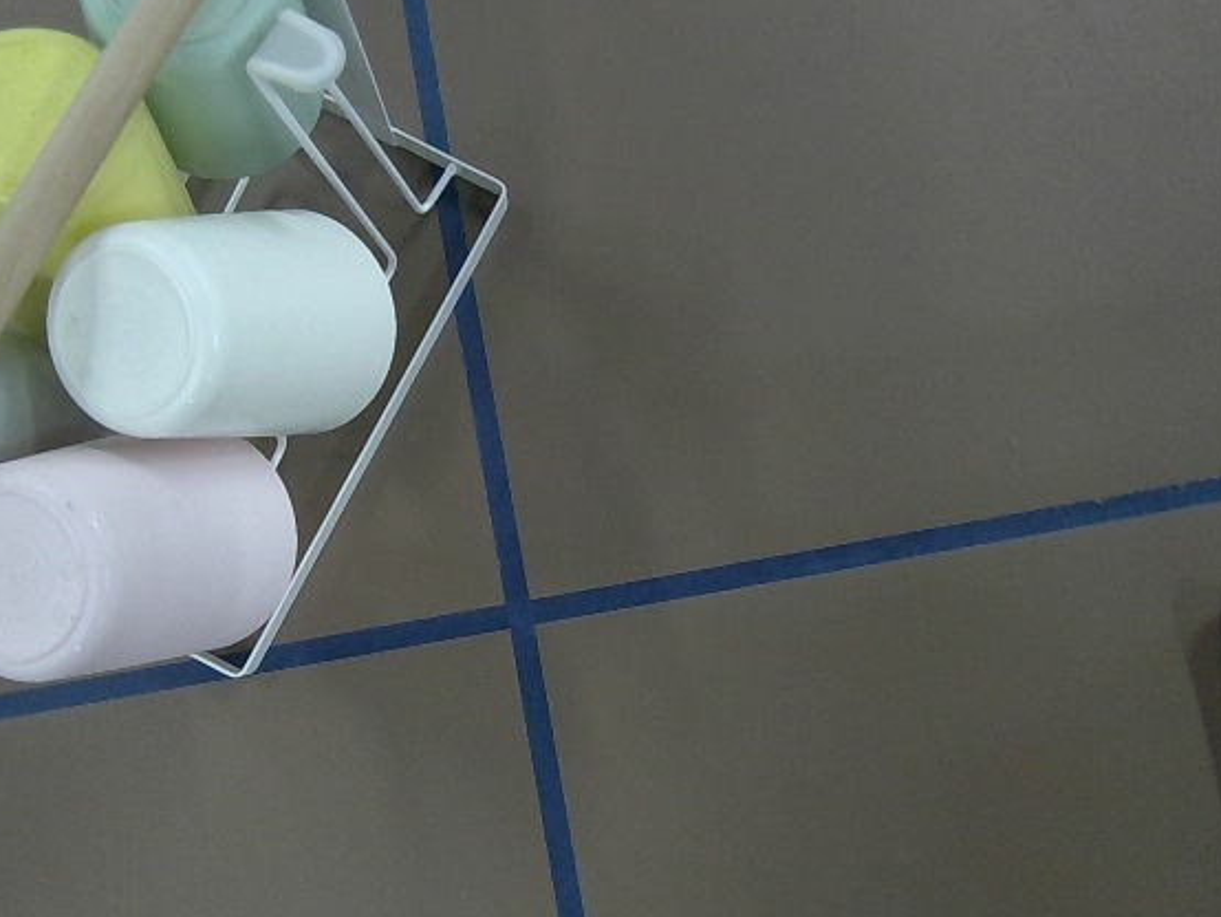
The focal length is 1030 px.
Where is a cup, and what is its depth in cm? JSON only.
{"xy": [100, 556], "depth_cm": 25.8}
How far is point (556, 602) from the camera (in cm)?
41.1
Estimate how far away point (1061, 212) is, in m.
0.42
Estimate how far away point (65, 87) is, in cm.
28.2
